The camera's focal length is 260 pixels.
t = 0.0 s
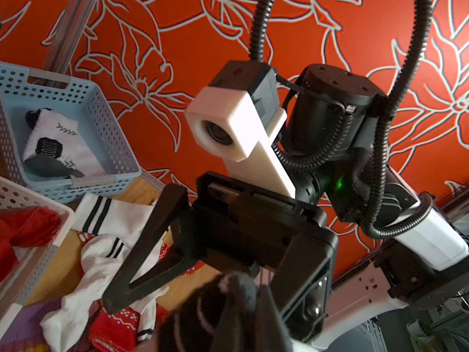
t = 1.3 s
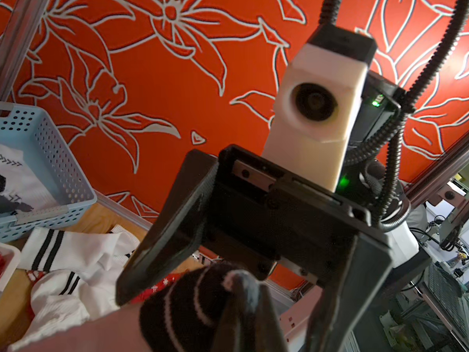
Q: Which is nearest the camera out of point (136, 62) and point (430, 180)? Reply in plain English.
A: Of the two, point (136, 62) and point (430, 180), the one nearest the camera is point (136, 62).
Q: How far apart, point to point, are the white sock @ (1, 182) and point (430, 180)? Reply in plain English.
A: Taking depth into account, the white sock @ (1, 182) and point (430, 180) are 102.5 cm apart.
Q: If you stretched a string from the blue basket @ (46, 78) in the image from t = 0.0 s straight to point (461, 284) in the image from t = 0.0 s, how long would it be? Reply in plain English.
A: The blue basket @ (46, 78) in the image from t = 0.0 s and point (461, 284) in the image from t = 0.0 s are 86.5 cm apart.
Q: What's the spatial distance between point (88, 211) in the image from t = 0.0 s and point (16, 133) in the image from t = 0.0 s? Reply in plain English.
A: Measured point to point, point (88, 211) in the image from t = 0.0 s and point (16, 133) in the image from t = 0.0 s are 21.8 cm apart.
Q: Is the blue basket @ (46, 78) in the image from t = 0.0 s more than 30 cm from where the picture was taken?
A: yes
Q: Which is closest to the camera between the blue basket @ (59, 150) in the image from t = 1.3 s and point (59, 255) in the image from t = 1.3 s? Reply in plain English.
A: From the camera's viewpoint, the closer of the blue basket @ (59, 150) in the image from t = 1.3 s and point (59, 255) in the image from t = 1.3 s is point (59, 255) in the image from t = 1.3 s.
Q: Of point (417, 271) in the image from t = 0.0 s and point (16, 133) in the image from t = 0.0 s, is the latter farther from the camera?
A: yes
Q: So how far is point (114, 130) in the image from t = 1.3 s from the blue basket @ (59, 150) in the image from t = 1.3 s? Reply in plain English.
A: The straight-line distance between point (114, 130) in the image from t = 1.3 s and the blue basket @ (59, 150) in the image from t = 1.3 s is 12.8 cm.
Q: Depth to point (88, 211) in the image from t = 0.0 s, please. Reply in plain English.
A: Relative to the camera, point (88, 211) in the image from t = 0.0 s sits at a depth of 52.9 cm.
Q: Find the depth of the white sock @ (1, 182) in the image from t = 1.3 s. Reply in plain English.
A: Looking through the camera, the white sock @ (1, 182) in the image from t = 1.3 s is about 54.3 cm away.
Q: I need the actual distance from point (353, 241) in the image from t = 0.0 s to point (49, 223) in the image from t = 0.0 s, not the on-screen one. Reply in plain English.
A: The actual distance between point (353, 241) in the image from t = 0.0 s and point (49, 223) in the image from t = 0.0 s is close to 76.8 cm.
